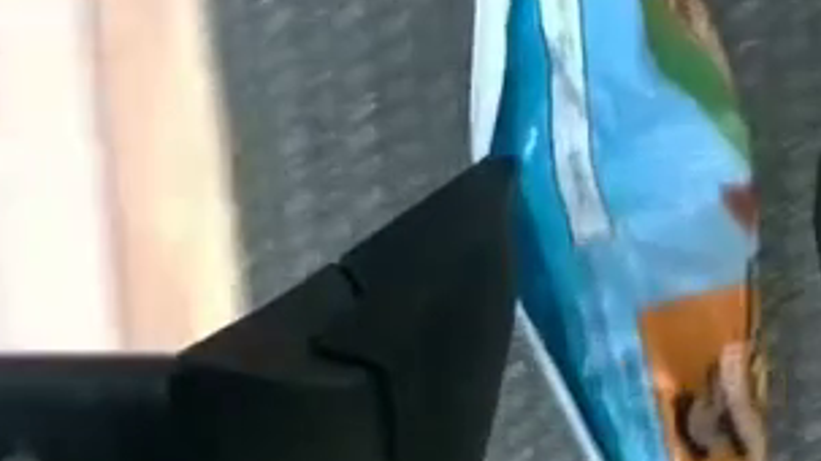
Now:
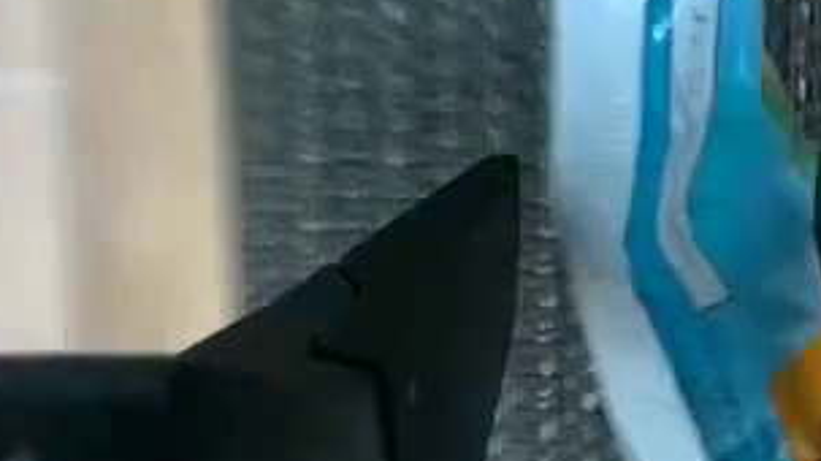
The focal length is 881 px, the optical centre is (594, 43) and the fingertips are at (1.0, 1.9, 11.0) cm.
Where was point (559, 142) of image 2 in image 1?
[479, 109]
